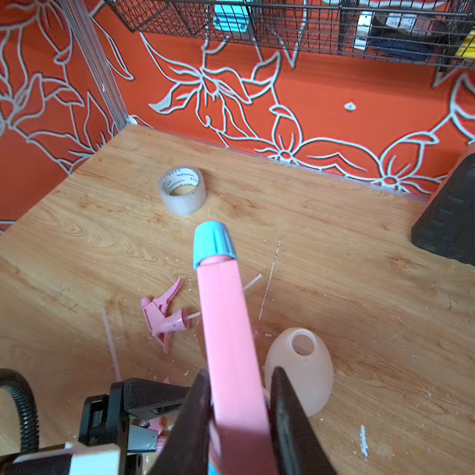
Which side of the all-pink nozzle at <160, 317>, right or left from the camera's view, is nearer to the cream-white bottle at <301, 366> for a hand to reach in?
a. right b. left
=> a
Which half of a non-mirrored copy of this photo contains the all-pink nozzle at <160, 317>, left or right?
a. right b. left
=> b
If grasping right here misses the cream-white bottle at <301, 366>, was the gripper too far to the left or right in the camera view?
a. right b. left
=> b
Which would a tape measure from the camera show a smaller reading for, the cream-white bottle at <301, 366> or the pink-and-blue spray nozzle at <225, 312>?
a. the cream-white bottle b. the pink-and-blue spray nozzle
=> b
